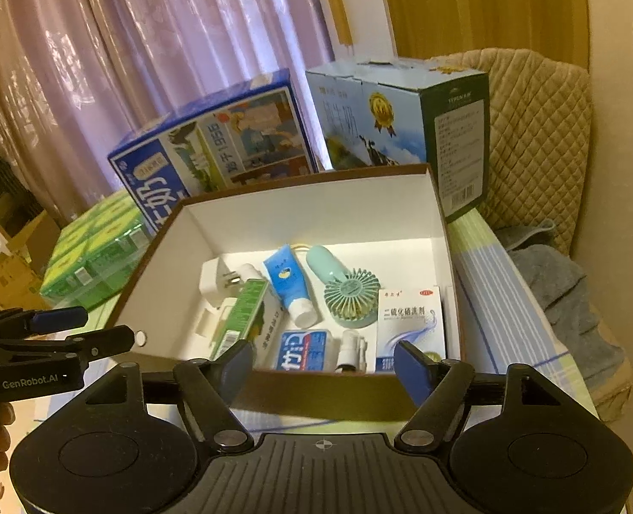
Is the spot at [527, 192] nearer to the camera than the spot at [553, 131], or the other way round?
The spot at [553, 131]

Say the depth of the spot at [95, 132].
Approximately 1174mm

I want to know how far the spot at [448, 418] is from the camera.
Approximately 61mm

